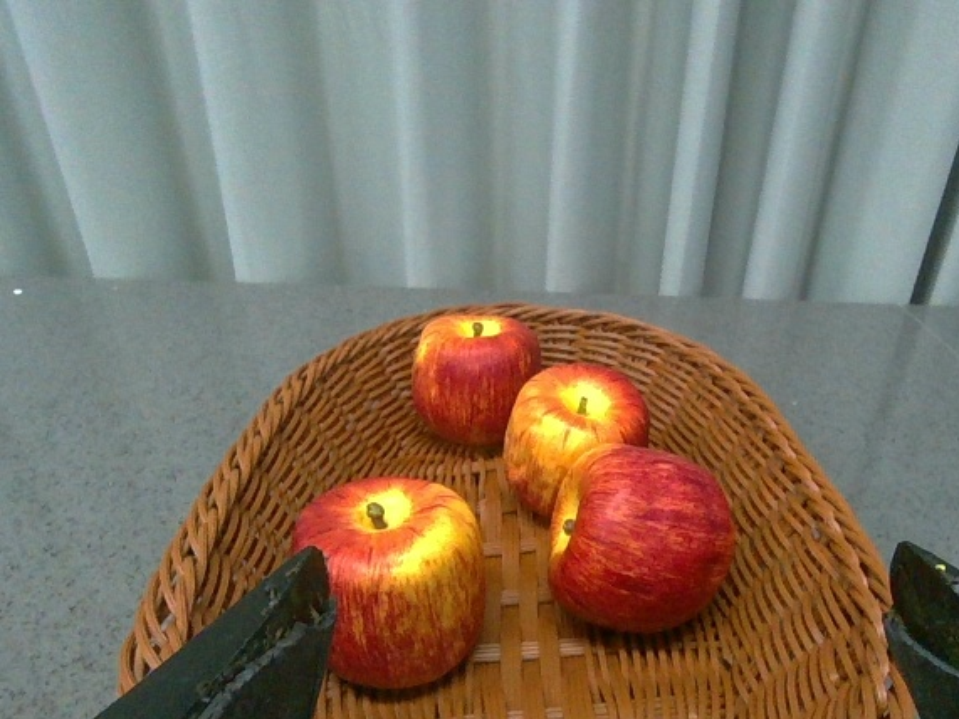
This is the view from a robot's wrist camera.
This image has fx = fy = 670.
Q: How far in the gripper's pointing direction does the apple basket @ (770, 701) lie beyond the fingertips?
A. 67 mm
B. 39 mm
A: A.
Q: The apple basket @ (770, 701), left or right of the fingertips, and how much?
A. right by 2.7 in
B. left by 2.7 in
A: A.
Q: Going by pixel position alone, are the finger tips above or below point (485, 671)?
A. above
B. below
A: A.
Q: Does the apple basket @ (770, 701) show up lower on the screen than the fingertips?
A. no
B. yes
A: B.
